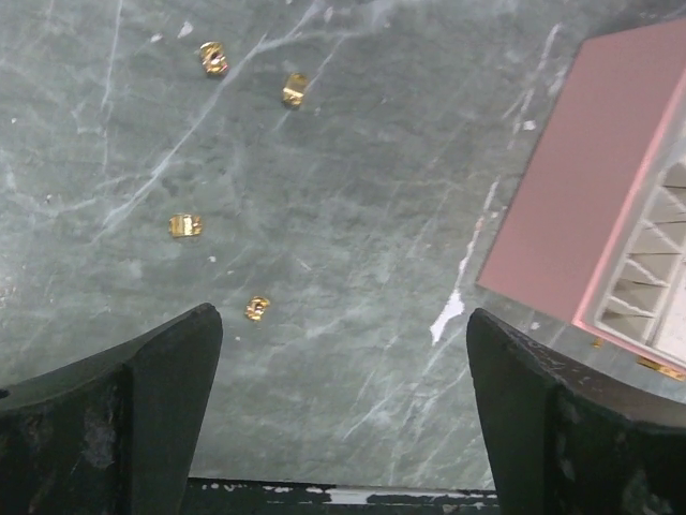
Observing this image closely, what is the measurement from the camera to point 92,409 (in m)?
0.079

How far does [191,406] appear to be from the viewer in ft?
0.408

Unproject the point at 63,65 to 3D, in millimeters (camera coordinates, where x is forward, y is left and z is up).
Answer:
(187, 111, 76)

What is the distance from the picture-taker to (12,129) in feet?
0.608

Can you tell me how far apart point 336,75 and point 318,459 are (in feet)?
0.721

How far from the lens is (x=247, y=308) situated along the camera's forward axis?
0.240m

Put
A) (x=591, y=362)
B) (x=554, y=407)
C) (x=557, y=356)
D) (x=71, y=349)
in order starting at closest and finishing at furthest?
(x=554, y=407) → (x=557, y=356) → (x=71, y=349) → (x=591, y=362)

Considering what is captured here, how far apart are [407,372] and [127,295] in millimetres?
170

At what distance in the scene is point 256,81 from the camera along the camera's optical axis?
217 millimetres

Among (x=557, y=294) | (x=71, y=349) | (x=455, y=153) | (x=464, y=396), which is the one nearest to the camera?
(x=71, y=349)

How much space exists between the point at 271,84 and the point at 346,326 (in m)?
0.136

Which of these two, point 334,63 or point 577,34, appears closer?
point 334,63

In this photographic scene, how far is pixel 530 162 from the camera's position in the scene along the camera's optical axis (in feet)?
0.962

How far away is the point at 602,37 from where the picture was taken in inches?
10.90

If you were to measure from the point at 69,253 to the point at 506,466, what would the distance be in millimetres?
190

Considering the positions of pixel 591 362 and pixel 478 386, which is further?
pixel 591 362

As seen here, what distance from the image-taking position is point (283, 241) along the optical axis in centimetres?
24.0

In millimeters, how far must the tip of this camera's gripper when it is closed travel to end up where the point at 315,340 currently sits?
117

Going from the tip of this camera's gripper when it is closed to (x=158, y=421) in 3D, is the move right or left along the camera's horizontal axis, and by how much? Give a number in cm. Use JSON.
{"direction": "left", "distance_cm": 4.1}

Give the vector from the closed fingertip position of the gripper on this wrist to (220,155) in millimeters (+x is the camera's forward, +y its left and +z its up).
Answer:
(69, 57, 66)

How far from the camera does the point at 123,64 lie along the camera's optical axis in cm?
19.5

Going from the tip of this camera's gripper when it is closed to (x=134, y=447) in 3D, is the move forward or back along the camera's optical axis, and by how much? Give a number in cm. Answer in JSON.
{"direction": "back", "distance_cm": 5.5}

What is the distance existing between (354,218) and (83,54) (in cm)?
14.2

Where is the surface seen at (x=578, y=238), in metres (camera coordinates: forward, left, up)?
(0.243, -0.127, 0.010)

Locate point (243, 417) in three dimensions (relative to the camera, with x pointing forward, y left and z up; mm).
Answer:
(254, 54, -88)

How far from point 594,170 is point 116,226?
0.245 metres

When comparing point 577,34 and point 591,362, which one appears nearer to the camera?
point 577,34
